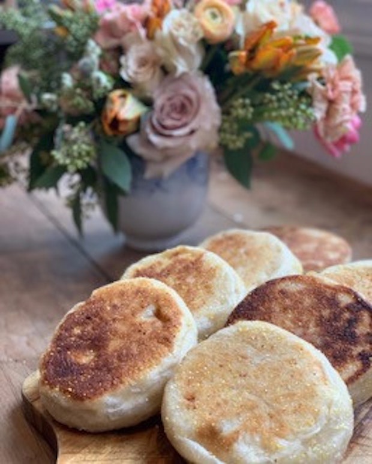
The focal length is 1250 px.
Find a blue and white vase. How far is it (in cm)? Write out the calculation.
Location: (163, 204)
Endpoints: (126, 241), (207, 160)
Size in pixels = √((207 - 126)² + (241 - 160)²) = 115 px
True size ≈ 10.3 cm
Depth = focal length · true size / size in pixels = 1250 · 10.3 / 115 = 112.0 cm
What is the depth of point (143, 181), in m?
1.106
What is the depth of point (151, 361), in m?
0.793
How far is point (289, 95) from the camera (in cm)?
106.1
